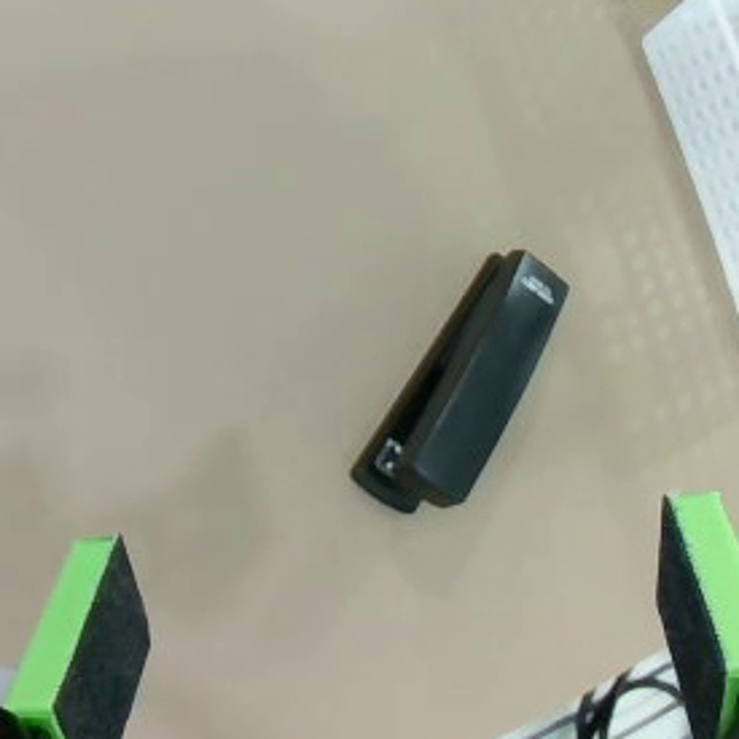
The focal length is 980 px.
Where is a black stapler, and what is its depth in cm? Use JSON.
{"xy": [425, 455], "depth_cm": 36.5}
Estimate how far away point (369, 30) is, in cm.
43.8
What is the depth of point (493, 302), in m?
0.397
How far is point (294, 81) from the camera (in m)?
0.425
